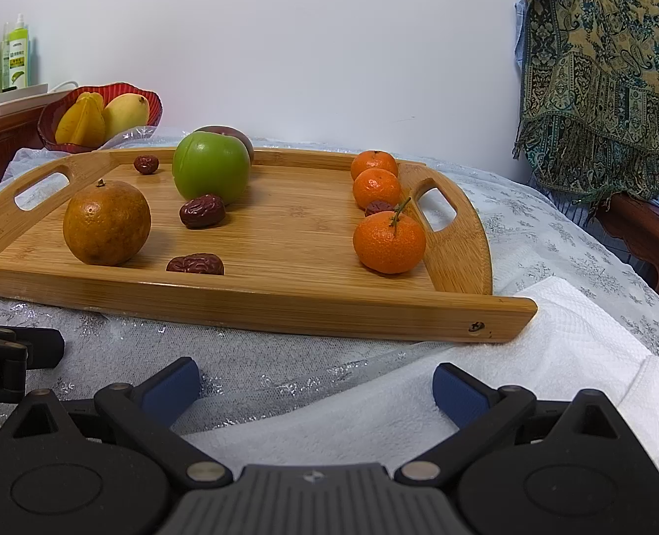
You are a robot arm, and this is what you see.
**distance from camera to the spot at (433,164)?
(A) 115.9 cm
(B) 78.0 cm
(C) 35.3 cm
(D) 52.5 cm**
D

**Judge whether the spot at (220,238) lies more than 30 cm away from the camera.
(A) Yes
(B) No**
B

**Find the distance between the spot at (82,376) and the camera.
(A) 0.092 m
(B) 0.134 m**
B

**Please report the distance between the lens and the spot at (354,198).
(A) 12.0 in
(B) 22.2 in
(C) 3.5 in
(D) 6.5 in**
A

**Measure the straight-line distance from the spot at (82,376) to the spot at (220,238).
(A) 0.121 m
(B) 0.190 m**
A

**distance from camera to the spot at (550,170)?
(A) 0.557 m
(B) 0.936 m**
A

